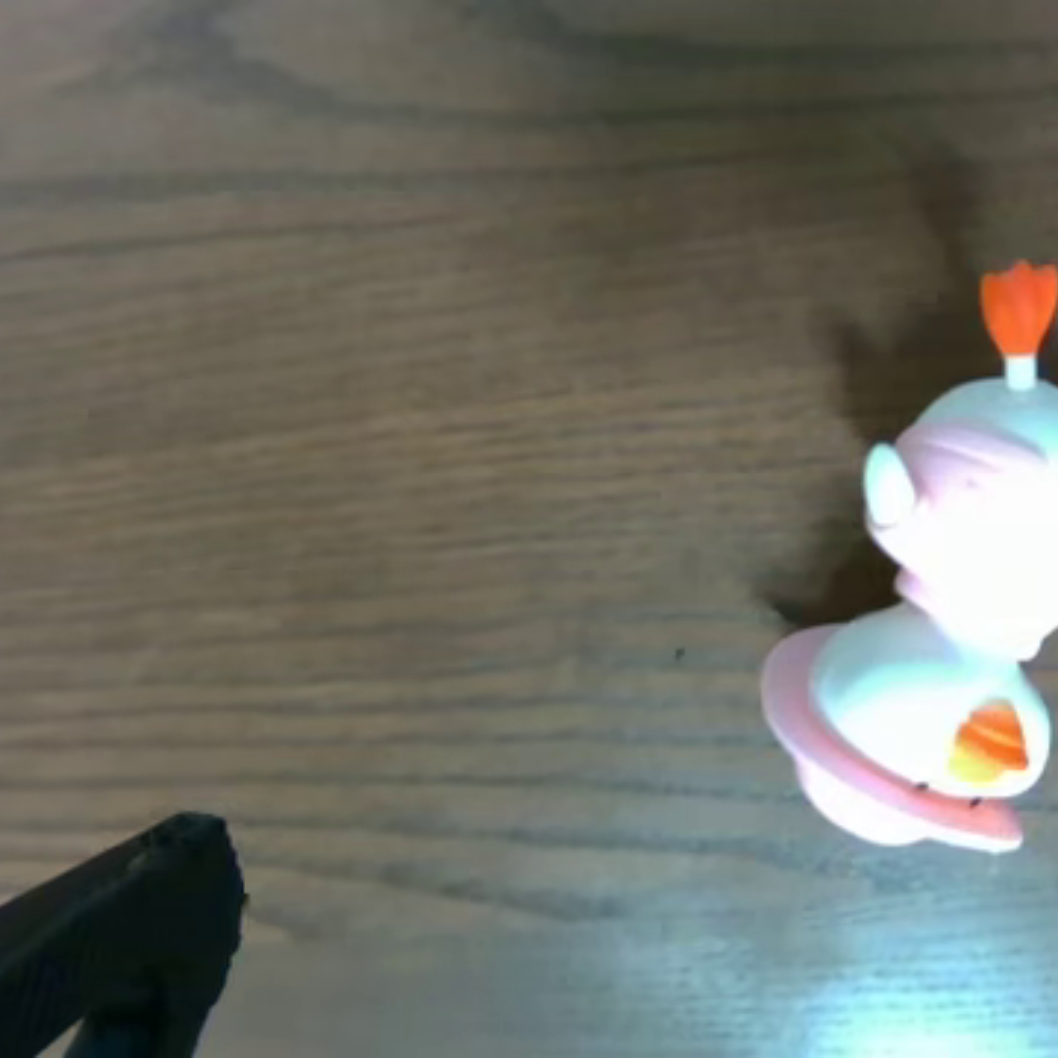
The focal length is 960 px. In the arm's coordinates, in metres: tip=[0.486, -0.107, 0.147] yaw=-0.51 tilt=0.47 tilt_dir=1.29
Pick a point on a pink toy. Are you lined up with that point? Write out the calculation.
Pink toy: pixel (1003, 515)
Spot straight below the gripper: (737, 665)
Error right in the image ≈ 0.055 m
Error up in the image ≈ 0.037 m
Image right, in the arm's axes = (cos(yaw), sin(yaw)) = (cos(-0.51), sin(-0.51)) = (0.873, -0.488)
Image up, in the arm's axes = (-sin(yaw), cos(yaw)) = (0.488, 0.873)
Move = error right · image right + error up · image up = 0.055 · (0.873, -0.488) + 0.037 · (0.488, 0.873) = (0.066, 0.005) m
Target = tip + move = (0.486, -0.107) + (0.066, 0.005) = (0.552, -0.102) m
Length of the move = √(0.066² + 0.005²) = 0.066 m
Lined up (within 0.02 m)? 0.066 ≥ 0.02, so no
